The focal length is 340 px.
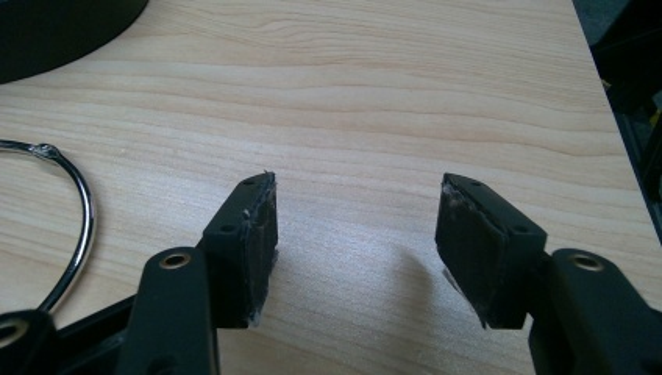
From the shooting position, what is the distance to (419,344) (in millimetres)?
100

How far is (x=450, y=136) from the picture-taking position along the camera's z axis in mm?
145

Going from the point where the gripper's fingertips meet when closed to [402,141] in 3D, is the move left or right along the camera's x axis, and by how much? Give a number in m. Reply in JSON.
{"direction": "right", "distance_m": 0.021}

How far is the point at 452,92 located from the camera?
0.160 metres

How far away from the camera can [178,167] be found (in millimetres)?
129

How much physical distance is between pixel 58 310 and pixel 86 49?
0.395 ft

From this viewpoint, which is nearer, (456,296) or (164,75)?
(456,296)

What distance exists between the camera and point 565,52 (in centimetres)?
18.5

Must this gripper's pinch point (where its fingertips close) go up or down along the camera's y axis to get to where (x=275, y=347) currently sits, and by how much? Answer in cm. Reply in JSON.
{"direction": "down", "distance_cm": 4.0}

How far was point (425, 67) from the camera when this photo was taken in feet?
0.555

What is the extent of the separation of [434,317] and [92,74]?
0.572 feet

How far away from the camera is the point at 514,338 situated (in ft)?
0.334

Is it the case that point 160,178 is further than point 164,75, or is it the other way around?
point 164,75

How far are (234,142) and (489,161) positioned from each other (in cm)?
10.4

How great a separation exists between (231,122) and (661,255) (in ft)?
0.556

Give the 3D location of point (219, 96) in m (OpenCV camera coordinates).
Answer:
(-0.049, -0.040, 0.150)

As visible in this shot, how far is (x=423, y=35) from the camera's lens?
18.5 cm

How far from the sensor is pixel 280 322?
0.101 meters

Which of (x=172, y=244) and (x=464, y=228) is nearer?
(x=464, y=228)

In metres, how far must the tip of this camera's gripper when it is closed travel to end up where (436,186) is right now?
0.037

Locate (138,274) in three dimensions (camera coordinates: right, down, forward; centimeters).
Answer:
(-6.0, 2.7, 10.6)

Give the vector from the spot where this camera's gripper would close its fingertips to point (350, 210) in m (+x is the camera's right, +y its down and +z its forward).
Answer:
(-0.002, 0.002, 0.010)

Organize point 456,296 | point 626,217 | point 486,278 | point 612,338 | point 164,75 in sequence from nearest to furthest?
point 612,338 < point 486,278 < point 456,296 < point 626,217 < point 164,75

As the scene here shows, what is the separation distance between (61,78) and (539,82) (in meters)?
0.226

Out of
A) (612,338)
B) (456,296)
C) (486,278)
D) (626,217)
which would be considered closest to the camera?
(612,338)

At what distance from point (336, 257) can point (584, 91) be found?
154mm

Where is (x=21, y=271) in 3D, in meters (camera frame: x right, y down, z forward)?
(-0.096, 0.026, 0.105)
